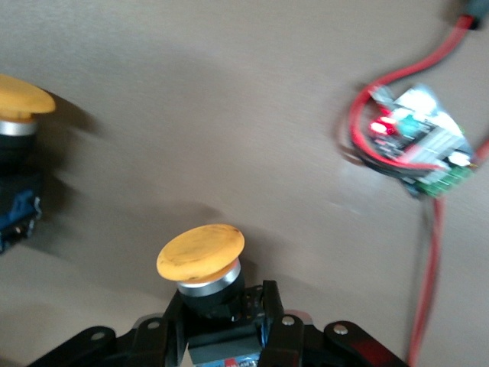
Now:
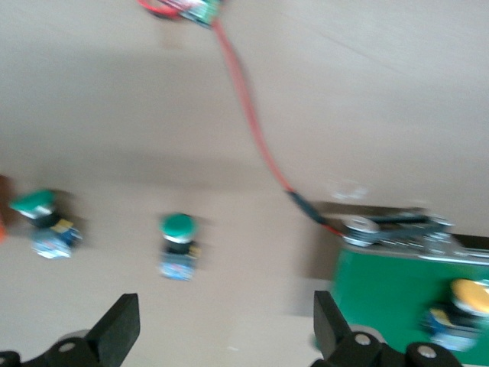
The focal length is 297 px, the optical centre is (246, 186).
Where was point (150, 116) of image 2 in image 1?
hidden
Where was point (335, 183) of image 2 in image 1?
out of view
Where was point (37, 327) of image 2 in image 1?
out of view
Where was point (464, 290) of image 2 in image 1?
out of view
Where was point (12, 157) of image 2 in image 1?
out of view
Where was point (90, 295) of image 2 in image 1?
out of view
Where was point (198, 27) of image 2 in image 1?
[403, 192]
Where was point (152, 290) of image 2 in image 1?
out of view
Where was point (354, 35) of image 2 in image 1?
out of view
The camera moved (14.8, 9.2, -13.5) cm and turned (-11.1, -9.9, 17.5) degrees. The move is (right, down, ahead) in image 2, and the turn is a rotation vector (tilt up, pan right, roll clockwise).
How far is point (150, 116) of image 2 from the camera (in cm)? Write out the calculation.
In image 1: hidden, so can't triangulate
Depth ≈ 30.9 cm
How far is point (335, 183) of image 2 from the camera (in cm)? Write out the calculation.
In image 1: out of view, so can't triangulate
Depth ≈ 33.9 cm
